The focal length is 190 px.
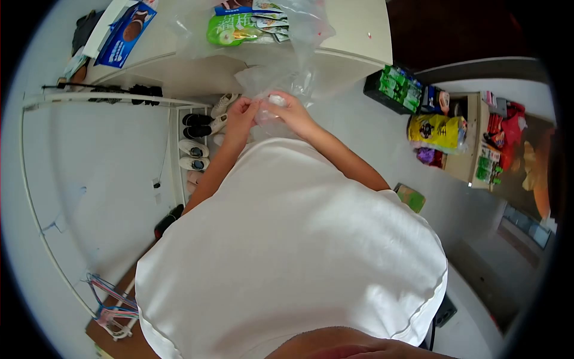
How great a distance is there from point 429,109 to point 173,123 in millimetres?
2193

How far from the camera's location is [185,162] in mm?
1352

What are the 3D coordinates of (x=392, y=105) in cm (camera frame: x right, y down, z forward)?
(94.6, -59.9, 127.0)

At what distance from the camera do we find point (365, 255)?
194mm

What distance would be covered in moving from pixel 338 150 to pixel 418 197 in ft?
5.281

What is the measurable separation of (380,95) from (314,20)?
128.1cm

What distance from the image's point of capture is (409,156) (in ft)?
4.628

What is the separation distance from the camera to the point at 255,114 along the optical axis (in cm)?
41.4

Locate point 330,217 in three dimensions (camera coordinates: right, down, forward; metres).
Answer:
(0.066, 0.054, 0.232)

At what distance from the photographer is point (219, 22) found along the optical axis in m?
0.310

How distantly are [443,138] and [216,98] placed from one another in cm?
177.8

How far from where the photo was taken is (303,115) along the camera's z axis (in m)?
0.420

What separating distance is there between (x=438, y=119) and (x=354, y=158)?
1.281m

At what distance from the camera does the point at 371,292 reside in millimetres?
145

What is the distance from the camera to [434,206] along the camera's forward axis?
139.8 cm

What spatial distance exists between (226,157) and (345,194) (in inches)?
10.32

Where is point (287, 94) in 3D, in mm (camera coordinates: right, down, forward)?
(16, -198, 418)

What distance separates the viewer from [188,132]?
1.283 m
